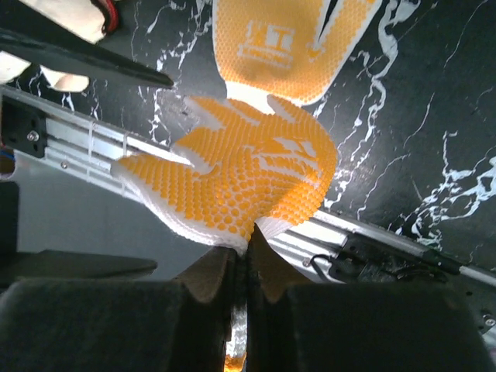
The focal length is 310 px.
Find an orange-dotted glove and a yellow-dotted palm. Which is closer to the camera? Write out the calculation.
Orange-dotted glove: at (273, 46), depth ~ 27.9 cm
Yellow-dotted palm: at (262, 168), depth ~ 13.4 cm
Compare the depths: 13.4 < 27.9
Closer to the camera: yellow-dotted palm
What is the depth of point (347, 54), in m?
0.268
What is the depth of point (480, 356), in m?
0.029
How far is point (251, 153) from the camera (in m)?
0.142
